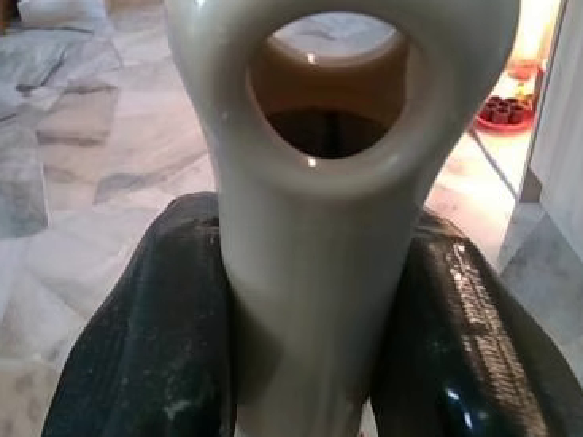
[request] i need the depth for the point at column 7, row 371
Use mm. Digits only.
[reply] 1042
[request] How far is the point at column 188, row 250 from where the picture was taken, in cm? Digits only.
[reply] 7.4
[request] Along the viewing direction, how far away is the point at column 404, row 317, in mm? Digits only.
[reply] 78
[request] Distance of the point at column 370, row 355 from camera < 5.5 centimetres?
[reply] No
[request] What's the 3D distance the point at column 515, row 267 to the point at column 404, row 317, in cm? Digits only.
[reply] 121.8
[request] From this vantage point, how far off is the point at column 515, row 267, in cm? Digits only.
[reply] 122.8
